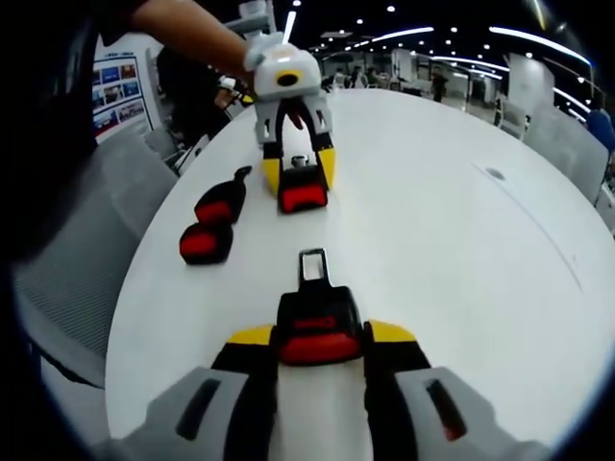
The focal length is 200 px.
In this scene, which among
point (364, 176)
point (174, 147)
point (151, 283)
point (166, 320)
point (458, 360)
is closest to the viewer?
point (458, 360)

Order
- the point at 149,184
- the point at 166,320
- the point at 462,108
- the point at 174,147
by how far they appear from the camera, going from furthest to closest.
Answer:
the point at 462,108 → the point at 174,147 → the point at 149,184 → the point at 166,320

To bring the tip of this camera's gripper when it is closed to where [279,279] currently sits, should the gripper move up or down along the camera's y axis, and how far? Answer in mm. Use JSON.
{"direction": "up", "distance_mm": 27}

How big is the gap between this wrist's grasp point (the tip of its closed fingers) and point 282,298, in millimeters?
33

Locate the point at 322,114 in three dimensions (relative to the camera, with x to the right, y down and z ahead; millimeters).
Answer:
(10, -147, 216)

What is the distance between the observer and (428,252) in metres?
0.159

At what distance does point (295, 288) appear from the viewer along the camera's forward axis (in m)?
0.153

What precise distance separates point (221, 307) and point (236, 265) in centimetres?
4.4

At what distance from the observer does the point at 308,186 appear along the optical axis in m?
0.200

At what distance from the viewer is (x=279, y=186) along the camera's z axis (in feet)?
0.711

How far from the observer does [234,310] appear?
14.3 centimetres

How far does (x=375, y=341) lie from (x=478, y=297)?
11.1 cm

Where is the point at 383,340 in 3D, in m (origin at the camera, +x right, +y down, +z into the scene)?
(0.032, 0.049, 0.081)

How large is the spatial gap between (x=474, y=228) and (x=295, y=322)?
20.2 cm

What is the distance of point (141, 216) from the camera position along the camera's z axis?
10.40 inches

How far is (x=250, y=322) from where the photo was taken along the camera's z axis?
13.5cm

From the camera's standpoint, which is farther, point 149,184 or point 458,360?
point 149,184

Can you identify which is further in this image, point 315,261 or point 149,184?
point 149,184

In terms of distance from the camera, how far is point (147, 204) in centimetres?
28.2

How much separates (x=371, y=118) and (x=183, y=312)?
60.9 centimetres

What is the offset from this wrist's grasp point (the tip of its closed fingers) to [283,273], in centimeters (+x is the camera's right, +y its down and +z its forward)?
(-2.9, -3.1, 3.9)

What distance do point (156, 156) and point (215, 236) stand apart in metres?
0.353

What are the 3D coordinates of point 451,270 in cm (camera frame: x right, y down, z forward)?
(11.6, 2.9, 14.2)

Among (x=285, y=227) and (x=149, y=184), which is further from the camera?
(x=149, y=184)

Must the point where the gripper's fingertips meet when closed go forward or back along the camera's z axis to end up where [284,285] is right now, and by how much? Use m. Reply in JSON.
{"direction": "forward", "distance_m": 0.030}

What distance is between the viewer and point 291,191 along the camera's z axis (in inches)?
7.92
